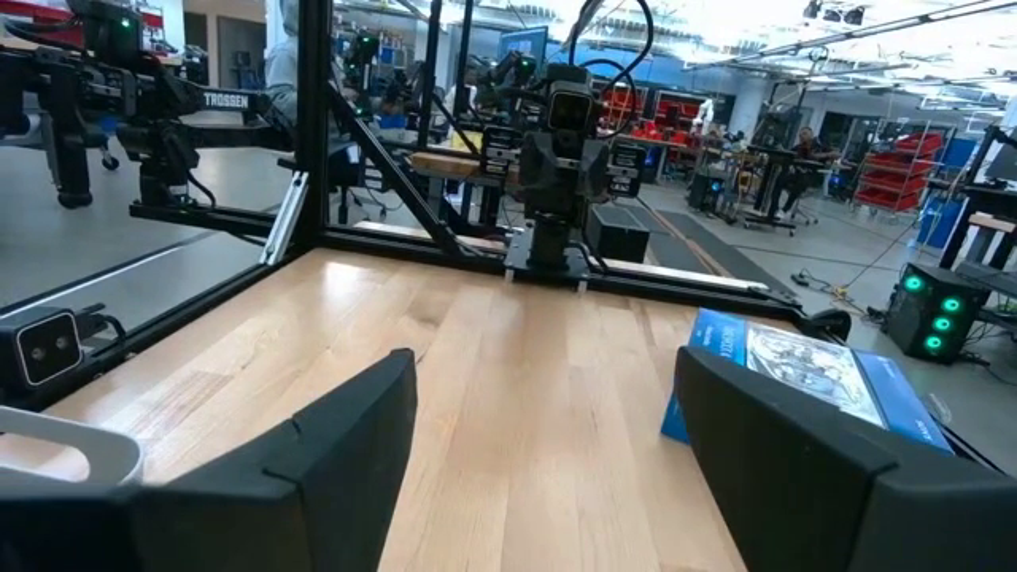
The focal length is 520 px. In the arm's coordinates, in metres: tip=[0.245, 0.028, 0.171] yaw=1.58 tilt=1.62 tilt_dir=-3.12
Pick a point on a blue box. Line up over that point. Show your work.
Blue box: pixel (852, 378)
Where the gripper would land: below the picture
Gap right in the picture ≈ 0.307 m
Gap up in the picture ≈ 0.297 m
Picture right, in the arm's axes = (cos(yaw), sin(yaw)) = (cos(1.58), sin(1.58)) = (-0.009, 1.000)
Picture up, in the arm's axes = (-sin(yaw), cos(yaw)) = (-1.000, -0.009)
Move = gap right · picture right + gap up · picture up = 0.307 · (-0.009, 1.000) + 0.297 · (-1.000, -0.009) = (-0.300, 0.304) m
Target = tip + move = (0.245, 0.028) + (-0.300, 0.304) = (-0.055, 0.332) m
Distance to move = √((-0.300)² + 0.304²) = 0.427 m
Lined up before the move (within 0.02 m)? 0.427 ≥ 0.02, so no
